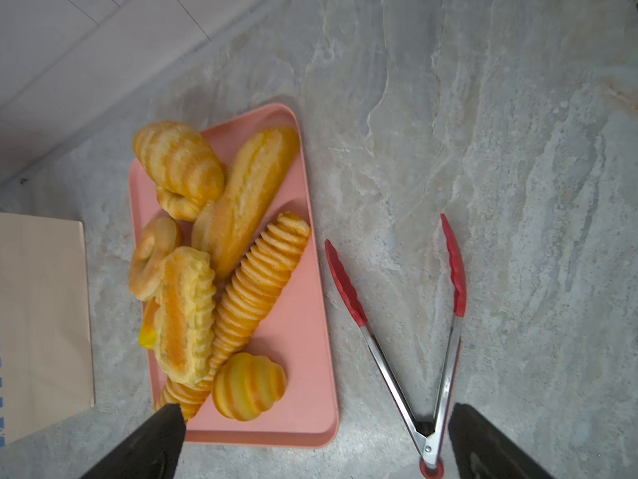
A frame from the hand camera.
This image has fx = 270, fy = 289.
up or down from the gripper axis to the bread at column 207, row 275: down
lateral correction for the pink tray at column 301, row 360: left
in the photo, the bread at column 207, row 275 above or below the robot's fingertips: above
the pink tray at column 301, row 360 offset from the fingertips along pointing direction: 0.182 m
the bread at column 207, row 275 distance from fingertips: 0.234 m
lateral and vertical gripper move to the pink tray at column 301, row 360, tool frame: 0.020 m left / 0.160 m down
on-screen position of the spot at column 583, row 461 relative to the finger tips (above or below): below
